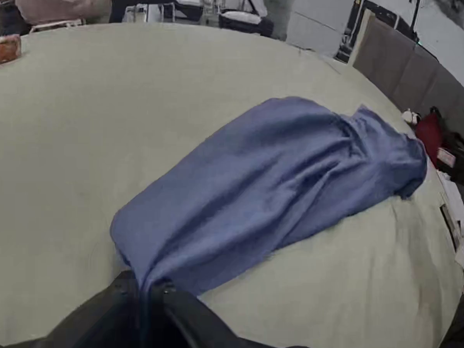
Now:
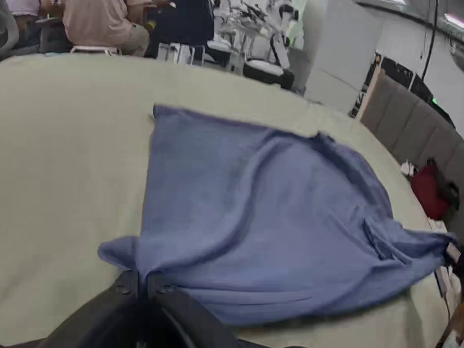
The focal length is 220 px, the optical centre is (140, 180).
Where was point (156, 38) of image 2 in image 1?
[120, 3]
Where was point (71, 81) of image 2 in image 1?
[27, 67]
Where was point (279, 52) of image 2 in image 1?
[254, 0]
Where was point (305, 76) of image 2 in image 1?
[284, 22]
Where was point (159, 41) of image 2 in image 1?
[125, 5]
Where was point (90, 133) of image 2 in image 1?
[52, 130]
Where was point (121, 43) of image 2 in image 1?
[83, 14]
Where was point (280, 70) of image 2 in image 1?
[257, 18]
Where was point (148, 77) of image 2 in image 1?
[117, 44]
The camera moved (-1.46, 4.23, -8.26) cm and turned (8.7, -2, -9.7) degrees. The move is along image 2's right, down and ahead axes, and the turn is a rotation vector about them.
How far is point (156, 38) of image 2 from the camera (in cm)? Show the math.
Match in image 1: (120, 3)
Lens distortion: too large to triangulate
Depth by eye ≈ 163.3 cm
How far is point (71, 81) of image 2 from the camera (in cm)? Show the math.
Match in image 1: (27, 67)
Lens distortion: too large to triangulate
Depth by eye ≈ 59.8 cm
